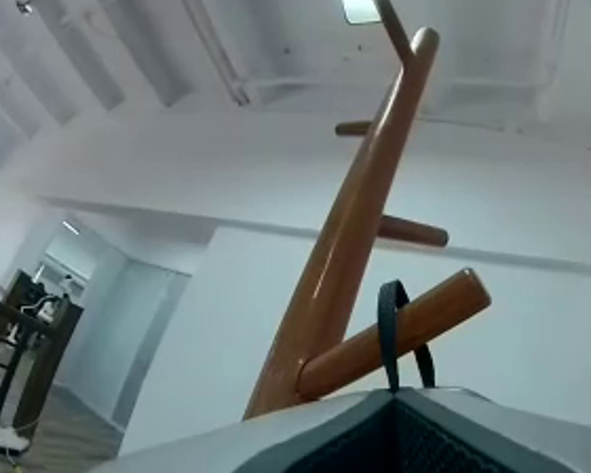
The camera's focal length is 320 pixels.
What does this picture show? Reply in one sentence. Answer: It shows a brown wooden stand with several pegs, seen from below in a white room, with a dark strap looped over one of the pegs.
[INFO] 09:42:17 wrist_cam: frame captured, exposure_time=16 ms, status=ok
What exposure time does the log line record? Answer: The log records an exposure time of 16 ms.
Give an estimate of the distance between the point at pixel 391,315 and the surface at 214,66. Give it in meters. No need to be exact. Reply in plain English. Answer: As the crow flies, the point at pixel 391,315 to the surface at 214,66 is 3.2 m.
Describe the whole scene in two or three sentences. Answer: A glossy brown wooden post with angled pegs rises across the view, and a black loop hangs over its lowest visible peg. Behind it are white walls and a white ceiling with beams and a light. At the left, an opening leads to another area with dark furniture and a wood-look floor, while a dark-and-pale object fills the bottom edge.
